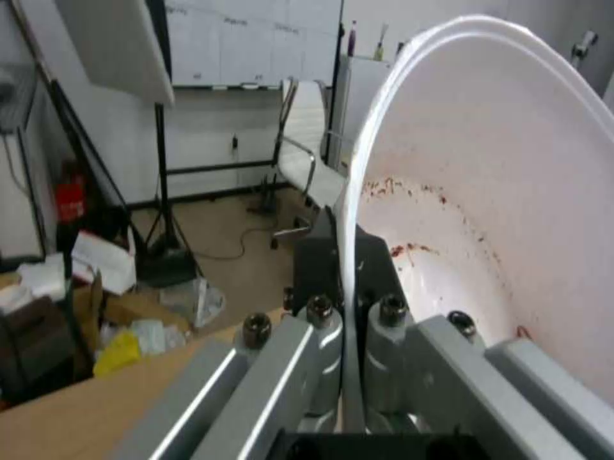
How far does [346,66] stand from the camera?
10.303 feet

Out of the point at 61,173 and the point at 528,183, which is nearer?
the point at 528,183

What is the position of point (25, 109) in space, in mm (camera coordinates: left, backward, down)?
(1332, -1464, -425)

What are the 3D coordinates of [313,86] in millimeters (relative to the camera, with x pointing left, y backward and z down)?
(-56, -2527, -870)

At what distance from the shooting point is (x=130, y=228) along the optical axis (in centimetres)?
219.0

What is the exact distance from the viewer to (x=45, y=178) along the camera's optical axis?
5.775 ft

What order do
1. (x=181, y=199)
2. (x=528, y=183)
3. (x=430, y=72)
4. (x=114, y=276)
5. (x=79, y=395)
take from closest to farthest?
(x=430, y=72), (x=528, y=183), (x=79, y=395), (x=114, y=276), (x=181, y=199)

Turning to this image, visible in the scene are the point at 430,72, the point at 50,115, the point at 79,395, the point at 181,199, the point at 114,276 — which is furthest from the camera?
the point at 181,199

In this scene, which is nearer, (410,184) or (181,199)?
(410,184)

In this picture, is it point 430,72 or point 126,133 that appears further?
point 126,133

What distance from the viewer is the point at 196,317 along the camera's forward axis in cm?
178.6

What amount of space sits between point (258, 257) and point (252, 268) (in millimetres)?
136

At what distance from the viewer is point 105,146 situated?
7.834ft

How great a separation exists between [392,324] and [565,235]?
0.20m

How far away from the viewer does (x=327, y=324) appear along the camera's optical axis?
0.10m

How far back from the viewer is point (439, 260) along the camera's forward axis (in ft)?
0.77

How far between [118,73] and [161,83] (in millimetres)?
238

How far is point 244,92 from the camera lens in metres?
2.87

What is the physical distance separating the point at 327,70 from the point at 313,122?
0.81 metres

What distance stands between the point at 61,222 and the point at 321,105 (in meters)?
2.00

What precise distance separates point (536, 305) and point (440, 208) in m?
0.09

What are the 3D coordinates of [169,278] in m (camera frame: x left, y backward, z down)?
(0.853, -1.938, 0.230)

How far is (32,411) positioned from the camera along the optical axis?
1.642 ft
